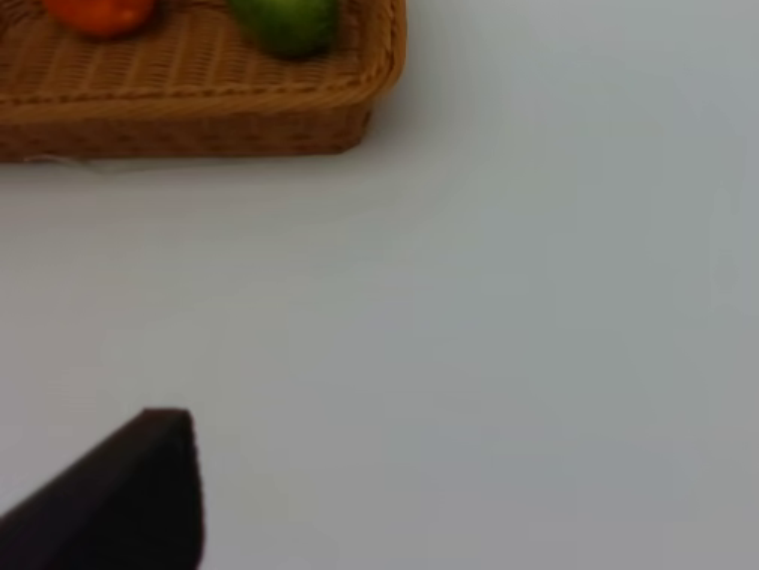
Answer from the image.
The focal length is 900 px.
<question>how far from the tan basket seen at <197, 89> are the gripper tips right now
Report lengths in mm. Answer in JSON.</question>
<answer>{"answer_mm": 401}</answer>
